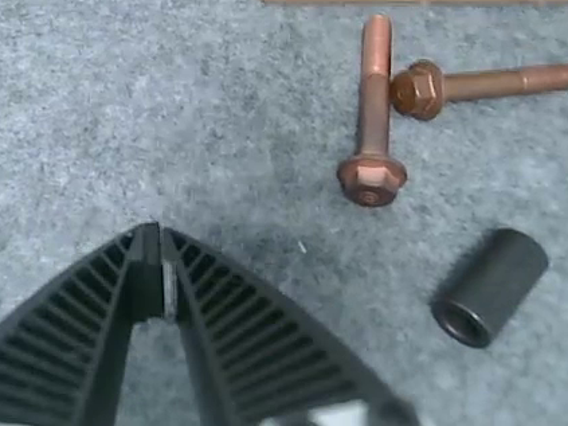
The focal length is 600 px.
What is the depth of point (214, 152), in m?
0.197
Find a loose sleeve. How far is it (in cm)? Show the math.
Location: (492, 286)
Edges: (449, 336), (524, 234)
Size in the image = sqrt((524 - 449)**2 + (336 - 234)**2) = 127 px
Physical size ~ 3.8 cm
Depth = focal length * physical size / size in the image = 600 * 3.8 / 127 = 18.0 cm
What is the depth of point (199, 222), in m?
0.186
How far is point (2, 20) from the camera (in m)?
0.206
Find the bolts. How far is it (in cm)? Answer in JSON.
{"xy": [371, 116], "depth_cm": 20.1}
